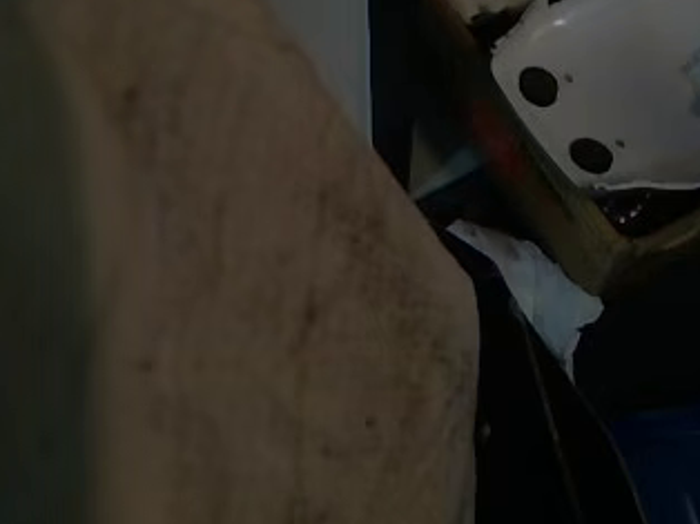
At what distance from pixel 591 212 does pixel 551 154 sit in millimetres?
49

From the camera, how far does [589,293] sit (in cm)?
76.3

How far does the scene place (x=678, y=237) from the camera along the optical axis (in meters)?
0.64

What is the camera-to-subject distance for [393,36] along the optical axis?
540 millimetres

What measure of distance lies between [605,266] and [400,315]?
65.5cm

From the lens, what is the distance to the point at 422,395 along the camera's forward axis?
0.07 m

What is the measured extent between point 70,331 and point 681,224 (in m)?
0.63

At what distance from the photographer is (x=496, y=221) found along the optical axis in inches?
32.19

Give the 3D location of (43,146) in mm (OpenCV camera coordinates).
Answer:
(-23, -9, 66)

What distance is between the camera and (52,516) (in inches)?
2.57

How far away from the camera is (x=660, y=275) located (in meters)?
0.80

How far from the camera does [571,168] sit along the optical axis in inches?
25.64

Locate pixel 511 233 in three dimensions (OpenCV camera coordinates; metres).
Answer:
(0.143, -0.027, 0.808)

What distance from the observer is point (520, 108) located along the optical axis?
663 mm

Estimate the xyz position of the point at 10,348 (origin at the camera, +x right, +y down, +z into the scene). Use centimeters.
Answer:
(-2.4, 0.6, 6.4)

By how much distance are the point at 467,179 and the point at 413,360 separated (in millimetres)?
787

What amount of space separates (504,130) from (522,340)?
65.3 cm
